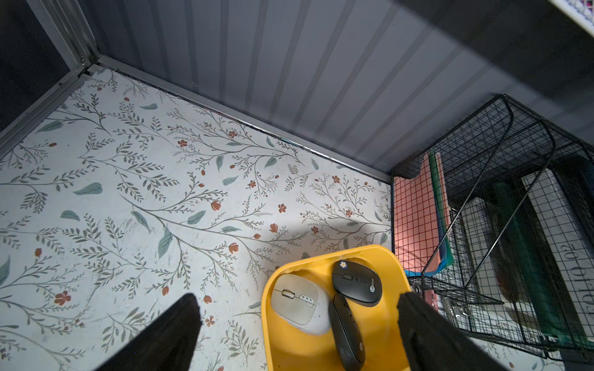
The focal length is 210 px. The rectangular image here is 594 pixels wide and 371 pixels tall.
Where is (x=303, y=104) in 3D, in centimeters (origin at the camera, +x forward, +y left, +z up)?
(43.2, -1.4, 15.7)

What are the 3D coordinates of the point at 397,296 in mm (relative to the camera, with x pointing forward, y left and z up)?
(353, -172, -178)

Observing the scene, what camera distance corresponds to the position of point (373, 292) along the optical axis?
0.348 metres

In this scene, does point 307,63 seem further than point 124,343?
Yes

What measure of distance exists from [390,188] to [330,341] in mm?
340

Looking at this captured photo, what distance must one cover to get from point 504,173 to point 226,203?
590 millimetres

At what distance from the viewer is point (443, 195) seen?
1.209ft

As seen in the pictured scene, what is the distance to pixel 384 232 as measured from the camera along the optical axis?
450mm

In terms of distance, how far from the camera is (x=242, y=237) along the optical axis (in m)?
0.348

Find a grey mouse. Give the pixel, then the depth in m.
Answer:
(296, 302), 0.298 m

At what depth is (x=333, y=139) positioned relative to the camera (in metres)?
0.491

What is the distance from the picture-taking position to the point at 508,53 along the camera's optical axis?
29.4cm

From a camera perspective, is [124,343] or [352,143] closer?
[124,343]

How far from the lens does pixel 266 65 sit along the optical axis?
380 mm

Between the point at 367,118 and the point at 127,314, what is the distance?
1.594 feet

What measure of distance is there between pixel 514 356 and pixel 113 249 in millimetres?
757

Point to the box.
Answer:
(269, 337)

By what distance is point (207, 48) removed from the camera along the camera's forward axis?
37.5cm

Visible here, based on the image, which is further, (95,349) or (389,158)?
(389,158)
